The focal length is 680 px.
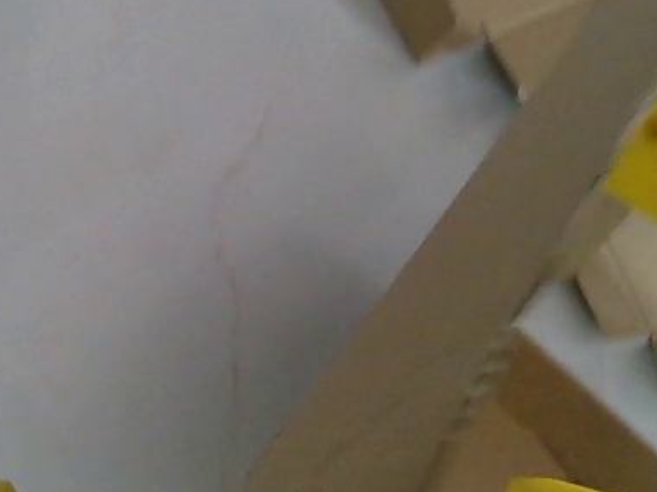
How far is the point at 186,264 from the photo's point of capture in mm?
307

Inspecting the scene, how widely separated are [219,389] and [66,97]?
151 millimetres

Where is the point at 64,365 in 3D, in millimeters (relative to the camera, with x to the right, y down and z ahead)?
(-111, 50, 273)

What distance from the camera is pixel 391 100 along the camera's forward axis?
1.248ft

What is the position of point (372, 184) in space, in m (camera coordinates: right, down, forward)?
(0.022, -0.032, 0.362)

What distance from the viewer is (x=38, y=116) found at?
29.3 cm

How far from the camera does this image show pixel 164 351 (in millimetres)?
293

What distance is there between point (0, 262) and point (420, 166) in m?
0.222

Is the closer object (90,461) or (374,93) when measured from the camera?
(90,461)

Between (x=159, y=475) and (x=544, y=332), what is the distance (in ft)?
0.739

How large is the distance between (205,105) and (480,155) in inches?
6.44

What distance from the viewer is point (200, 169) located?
0.321 m

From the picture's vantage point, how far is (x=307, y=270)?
0.334m

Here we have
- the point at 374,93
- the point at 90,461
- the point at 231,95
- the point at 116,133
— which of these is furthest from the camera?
the point at 374,93

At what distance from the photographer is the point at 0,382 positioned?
261 mm

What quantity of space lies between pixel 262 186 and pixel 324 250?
4.4 centimetres

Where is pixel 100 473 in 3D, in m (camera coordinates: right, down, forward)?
(-0.095, 0.095, 0.270)

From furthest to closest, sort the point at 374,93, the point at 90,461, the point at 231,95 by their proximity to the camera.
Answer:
1. the point at 374,93
2. the point at 231,95
3. the point at 90,461

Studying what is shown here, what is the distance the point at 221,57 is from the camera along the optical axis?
13.40 inches

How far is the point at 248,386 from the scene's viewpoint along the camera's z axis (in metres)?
0.307

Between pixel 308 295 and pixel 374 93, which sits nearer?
pixel 308 295

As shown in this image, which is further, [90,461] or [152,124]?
[152,124]

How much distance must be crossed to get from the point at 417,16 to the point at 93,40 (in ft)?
0.563
